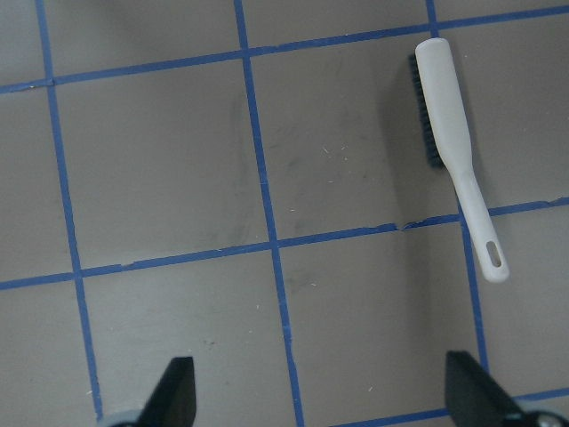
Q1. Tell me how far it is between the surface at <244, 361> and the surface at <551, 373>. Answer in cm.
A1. 38.6

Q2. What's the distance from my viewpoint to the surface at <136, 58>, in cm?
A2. 50.6

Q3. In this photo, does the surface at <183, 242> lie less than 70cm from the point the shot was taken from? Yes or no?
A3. Yes

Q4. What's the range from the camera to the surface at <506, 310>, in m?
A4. 0.515

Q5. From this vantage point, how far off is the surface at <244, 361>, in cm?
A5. 51.1

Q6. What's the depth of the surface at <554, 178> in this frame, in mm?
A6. 513

